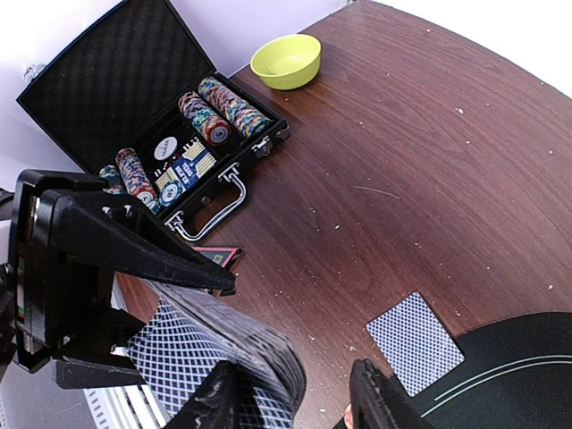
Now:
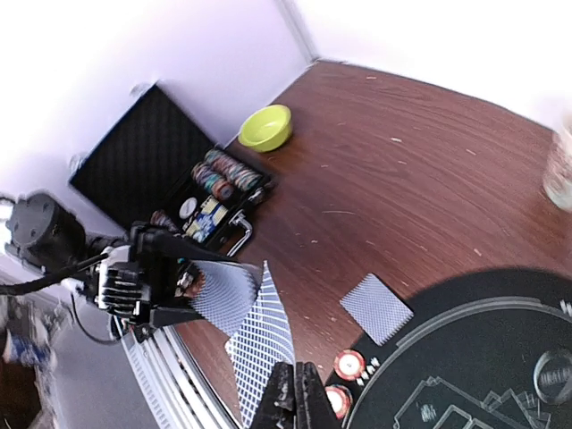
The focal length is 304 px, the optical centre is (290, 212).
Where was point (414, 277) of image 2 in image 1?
[471, 307]
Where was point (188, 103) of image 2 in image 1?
[189, 16]
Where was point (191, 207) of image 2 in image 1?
[169, 149]
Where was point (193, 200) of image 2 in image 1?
[173, 141]
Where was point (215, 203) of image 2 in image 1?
[201, 148]
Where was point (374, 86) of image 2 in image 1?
[432, 41]
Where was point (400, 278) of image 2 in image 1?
[454, 306]
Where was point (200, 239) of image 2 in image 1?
[174, 195]
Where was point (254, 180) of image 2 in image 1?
[260, 125]
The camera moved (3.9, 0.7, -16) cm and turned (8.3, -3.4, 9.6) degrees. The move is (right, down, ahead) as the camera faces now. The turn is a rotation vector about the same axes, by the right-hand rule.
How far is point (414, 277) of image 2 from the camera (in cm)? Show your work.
In image 1: (471, 307)
Lens distortion: too large to triangulate
Estimated depth ≈ 38.5 cm
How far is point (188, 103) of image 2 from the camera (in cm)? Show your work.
In image 1: (189, 16)
Lens distortion: too large to triangulate
Estimated depth ≈ 66.8 cm
